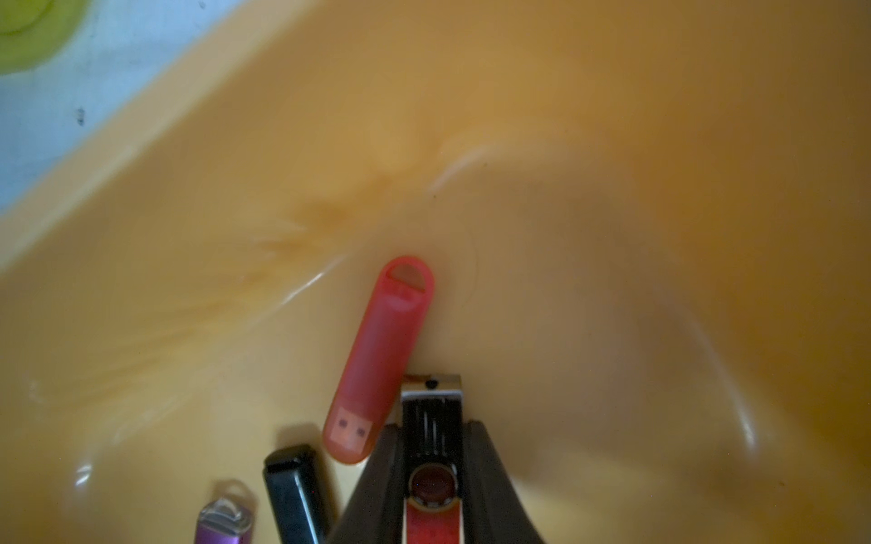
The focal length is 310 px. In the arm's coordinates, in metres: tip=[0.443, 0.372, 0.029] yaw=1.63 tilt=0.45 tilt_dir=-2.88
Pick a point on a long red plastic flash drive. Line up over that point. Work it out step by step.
Long red plastic flash drive: pixel (382, 347)
Spot straight below the gripper: (432, 440)
Gap right in the picture ≈ -0.015 m
Gap up in the picture ≈ 0.028 m
Picture right, in the arm's axes = (cos(yaw), sin(yaw)) = (cos(1.63), sin(1.63)) = (-0.059, 0.998)
Picture up, in the arm's axes = (-sin(yaw), cos(yaw)) = (-0.998, -0.059)
Move = gap right × picture right + gap up × picture up = -0.015 × (-0.059, 0.998) + 0.028 × (-0.998, -0.059) = (-0.027, -0.017) m
Target = tip + move = (0.443, 0.372) + (-0.027, -0.017) = (0.416, 0.355) m
Length of the move = √((-0.027)² + (-0.017)²) = 0.032 m
Lined up already (within 0.02 m)? 0.032 ≥ 0.02, so no
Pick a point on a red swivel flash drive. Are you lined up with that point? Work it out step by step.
Red swivel flash drive: pixel (432, 425)
Spot straight below the gripper: (432, 440)
Gap right in the picture ≈ 0.001 m
Gap up in the picture ≈ 0.011 m
Picture right, in the arm's axes = (cos(yaw), sin(yaw)) = (cos(1.63), sin(1.63)) = (-0.059, 0.998)
Picture up, in the arm's axes = (-sin(yaw), cos(yaw)) = (-0.998, -0.059)
Move = gap right × picture right + gap up × picture up = 0.001 × (-0.059, 0.998) + 0.011 × (-0.998, -0.059) = (-0.011, 0.000) m
Target = tip + move = (0.443, 0.372) + (-0.011, 0.000) = (0.432, 0.372) m
Length of the move = √((-0.011)² + 0.000²) = 0.011 m
Lined up (within 0.02 m)? 0.011 < 0.02, so yes
